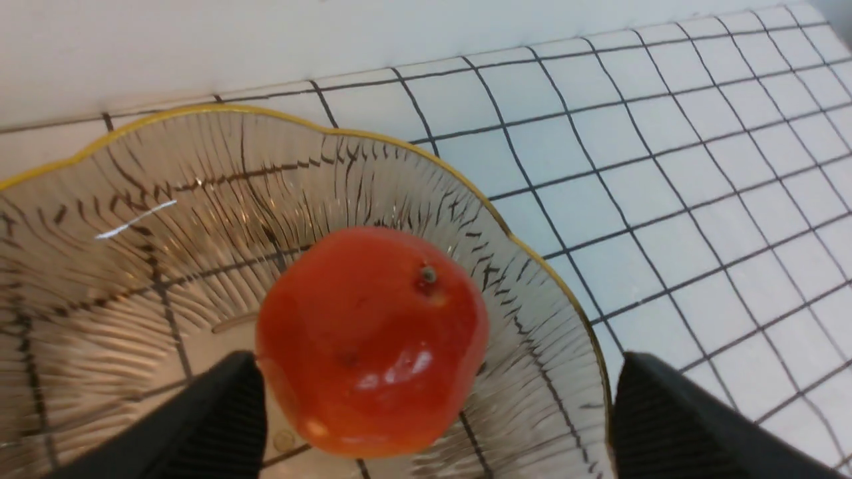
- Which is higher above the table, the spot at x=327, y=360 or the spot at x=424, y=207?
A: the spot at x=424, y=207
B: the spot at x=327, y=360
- B: the spot at x=327, y=360
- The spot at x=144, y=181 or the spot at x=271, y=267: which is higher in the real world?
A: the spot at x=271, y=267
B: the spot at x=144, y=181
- B: the spot at x=144, y=181
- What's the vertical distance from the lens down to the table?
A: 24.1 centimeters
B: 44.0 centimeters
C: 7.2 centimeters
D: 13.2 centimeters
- A: 24.1 centimeters
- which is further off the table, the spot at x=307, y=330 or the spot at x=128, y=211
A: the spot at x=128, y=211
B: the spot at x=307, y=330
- B: the spot at x=307, y=330
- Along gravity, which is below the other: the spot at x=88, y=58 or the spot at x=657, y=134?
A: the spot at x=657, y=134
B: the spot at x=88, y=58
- A: the spot at x=657, y=134
